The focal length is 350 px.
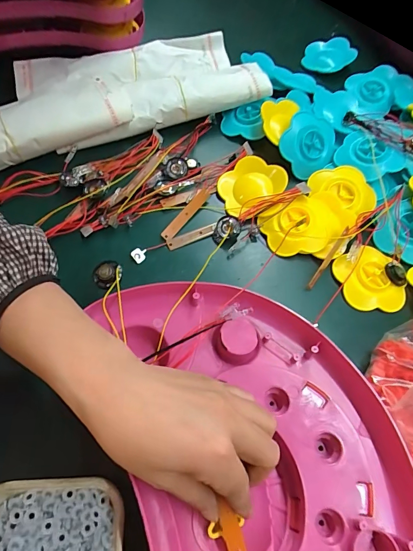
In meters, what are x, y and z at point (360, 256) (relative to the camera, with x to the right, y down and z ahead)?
(0.169, -0.021, 0.385)

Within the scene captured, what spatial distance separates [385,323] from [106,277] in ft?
0.93

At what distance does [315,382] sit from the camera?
29.9 cm

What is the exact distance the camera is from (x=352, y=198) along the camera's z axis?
1.354 feet

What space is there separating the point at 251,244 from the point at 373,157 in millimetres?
183

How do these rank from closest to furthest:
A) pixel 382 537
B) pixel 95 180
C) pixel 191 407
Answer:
1. pixel 191 407
2. pixel 382 537
3. pixel 95 180

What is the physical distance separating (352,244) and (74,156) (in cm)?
35.1

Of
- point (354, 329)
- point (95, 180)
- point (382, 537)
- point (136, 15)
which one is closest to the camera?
point (382, 537)

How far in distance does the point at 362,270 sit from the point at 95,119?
1.154 feet

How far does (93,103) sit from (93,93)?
0.50 inches

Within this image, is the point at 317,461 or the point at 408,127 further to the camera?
the point at 408,127

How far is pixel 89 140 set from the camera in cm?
43.8

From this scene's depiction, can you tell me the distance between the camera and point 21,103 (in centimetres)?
41.9

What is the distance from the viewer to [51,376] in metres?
0.22

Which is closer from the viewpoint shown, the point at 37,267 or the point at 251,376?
the point at 37,267

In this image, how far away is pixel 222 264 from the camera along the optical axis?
1.286ft

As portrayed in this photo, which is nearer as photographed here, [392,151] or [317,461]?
[317,461]

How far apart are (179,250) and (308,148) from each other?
21.1 centimetres

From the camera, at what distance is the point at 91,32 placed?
1.573 feet

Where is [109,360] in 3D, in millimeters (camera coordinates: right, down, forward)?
(-63, 56, 231)

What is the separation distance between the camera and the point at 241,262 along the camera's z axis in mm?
394

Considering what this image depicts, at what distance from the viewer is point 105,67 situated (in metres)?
0.46

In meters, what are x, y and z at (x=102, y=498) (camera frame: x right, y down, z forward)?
(-0.077, 0.166, 0.264)
